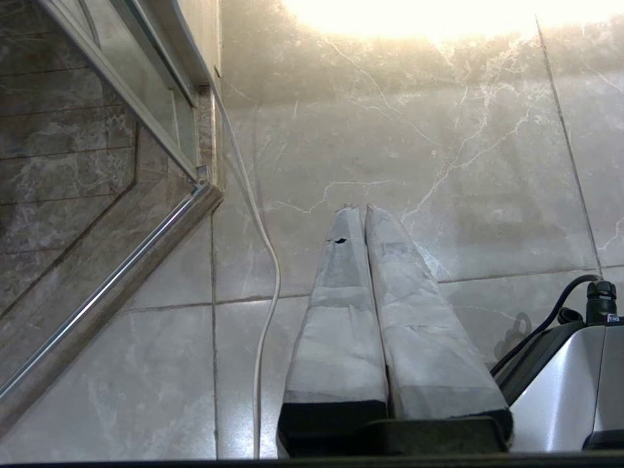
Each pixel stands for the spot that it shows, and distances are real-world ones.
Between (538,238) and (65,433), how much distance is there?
2.408ft

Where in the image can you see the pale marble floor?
[428,162]

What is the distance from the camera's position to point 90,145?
0.68 meters

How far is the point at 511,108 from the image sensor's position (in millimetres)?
696

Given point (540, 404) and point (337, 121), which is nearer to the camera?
point (540, 404)

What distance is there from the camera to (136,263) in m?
0.60

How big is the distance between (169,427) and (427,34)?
2.468ft

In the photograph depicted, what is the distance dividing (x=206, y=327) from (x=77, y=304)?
177 mm

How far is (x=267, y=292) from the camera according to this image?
0.63 metres

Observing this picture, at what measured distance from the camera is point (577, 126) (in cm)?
68.3

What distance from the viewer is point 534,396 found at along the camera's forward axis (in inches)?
14.08

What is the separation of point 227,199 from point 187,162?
3.86 inches

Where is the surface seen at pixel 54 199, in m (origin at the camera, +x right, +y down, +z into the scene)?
(-0.393, -0.052, 0.653)

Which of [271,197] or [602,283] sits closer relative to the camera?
[602,283]

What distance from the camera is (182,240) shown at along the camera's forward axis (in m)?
0.65

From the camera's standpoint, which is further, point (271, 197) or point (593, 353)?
point (271, 197)

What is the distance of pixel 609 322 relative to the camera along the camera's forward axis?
1.223 feet

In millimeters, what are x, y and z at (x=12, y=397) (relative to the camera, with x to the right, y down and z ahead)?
(-400, 218, 567)
